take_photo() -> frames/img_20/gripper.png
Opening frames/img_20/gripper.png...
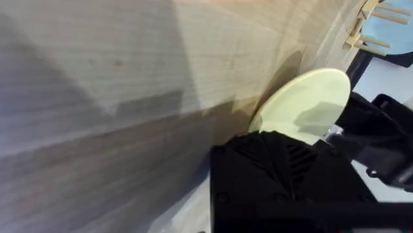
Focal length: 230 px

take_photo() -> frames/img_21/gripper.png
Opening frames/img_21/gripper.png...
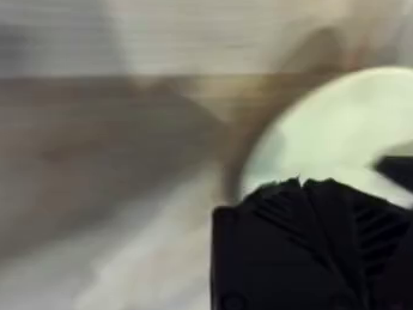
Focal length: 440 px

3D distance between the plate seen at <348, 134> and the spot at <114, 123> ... 10.4 cm
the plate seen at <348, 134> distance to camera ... 19.2 cm
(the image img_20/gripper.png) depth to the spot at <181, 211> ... 17.0 cm
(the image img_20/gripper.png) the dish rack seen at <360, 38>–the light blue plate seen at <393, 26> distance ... 5.1 cm
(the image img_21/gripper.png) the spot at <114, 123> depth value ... 14.4 cm
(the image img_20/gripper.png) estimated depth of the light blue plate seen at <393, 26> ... 42.5 cm
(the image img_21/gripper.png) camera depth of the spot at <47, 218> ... 14.7 cm
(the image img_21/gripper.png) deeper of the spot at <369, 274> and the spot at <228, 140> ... the spot at <228, 140>
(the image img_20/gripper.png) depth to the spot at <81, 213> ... 8.2 cm
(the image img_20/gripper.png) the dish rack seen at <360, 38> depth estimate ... 45.9 cm
